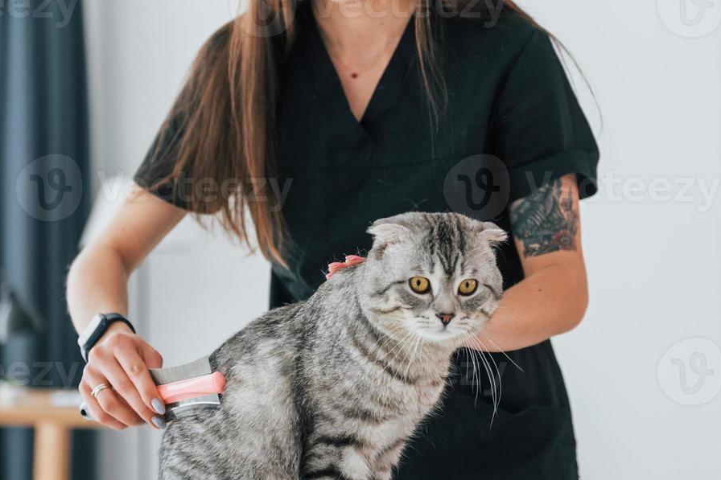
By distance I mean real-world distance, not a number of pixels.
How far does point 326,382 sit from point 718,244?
2.40 m

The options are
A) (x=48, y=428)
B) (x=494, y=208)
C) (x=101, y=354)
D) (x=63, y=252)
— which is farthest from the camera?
(x=63, y=252)

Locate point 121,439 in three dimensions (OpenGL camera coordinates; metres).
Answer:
(-0.85, -0.71, -3.82)

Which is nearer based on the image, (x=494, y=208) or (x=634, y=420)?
(x=494, y=208)

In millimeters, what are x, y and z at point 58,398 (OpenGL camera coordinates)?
(-855, -449, -3018)

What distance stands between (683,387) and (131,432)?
1.82m

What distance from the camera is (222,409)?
39.1 inches

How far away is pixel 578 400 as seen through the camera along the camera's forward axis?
3296mm

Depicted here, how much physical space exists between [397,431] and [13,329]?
2.36 metres

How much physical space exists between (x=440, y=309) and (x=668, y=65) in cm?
248

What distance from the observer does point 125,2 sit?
12.9ft

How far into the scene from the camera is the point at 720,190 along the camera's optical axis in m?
2.81

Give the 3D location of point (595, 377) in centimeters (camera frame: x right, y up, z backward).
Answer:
(70, -41, -327)

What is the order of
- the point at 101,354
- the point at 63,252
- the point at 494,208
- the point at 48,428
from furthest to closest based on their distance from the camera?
the point at 63,252, the point at 48,428, the point at 494,208, the point at 101,354

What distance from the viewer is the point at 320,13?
1.43 metres

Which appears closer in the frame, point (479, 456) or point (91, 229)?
point (479, 456)

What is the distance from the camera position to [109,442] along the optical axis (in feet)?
12.7

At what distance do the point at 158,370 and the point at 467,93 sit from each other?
54cm

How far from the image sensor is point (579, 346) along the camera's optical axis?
3.28m

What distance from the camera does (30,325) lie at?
123 inches

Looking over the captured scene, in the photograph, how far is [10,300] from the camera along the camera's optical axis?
10.3 ft

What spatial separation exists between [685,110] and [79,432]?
7.46ft
